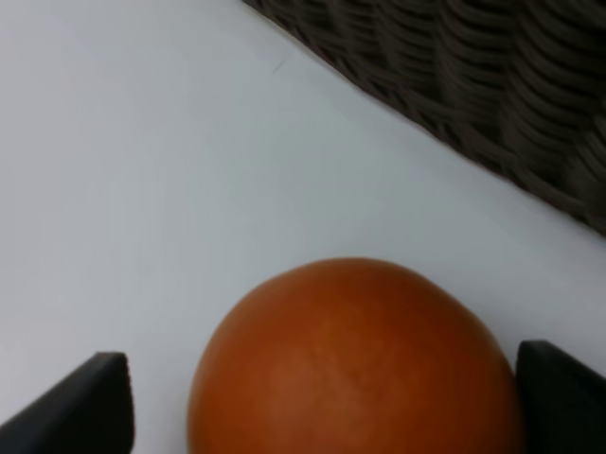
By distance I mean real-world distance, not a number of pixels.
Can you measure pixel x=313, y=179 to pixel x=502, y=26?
8.0 cm
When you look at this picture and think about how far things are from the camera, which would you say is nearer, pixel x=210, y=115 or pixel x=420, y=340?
pixel x=420, y=340
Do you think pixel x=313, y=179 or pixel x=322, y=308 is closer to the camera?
pixel x=322, y=308
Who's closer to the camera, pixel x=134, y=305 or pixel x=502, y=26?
pixel x=502, y=26
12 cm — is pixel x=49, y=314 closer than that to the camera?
no
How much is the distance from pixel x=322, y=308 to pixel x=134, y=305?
8.4 cm
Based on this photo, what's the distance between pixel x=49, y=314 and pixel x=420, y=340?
11.7 cm
